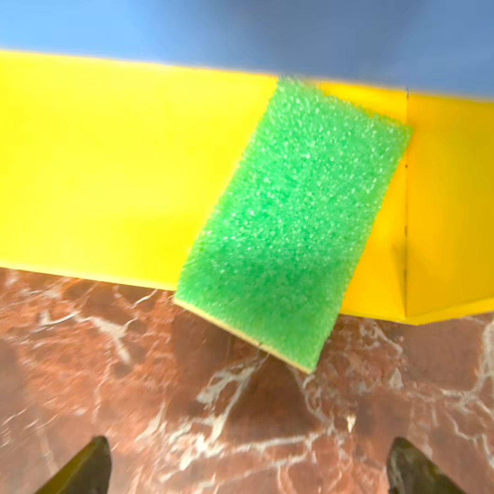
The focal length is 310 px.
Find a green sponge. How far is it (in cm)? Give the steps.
Location: (276, 251)
Endpoints: (240, 336), (344, 101)
Size in pixels = √((344 − 240)² + (336 − 101)²) = 257 px
Actual size ≈ 11.5 cm
Depth = focal length × actual size ÷ size in pixels = 310 × 11.5 ÷ 257 = 13.9 cm
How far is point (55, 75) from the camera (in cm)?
17.8
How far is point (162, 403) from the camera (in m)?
0.149
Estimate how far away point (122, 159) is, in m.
0.166
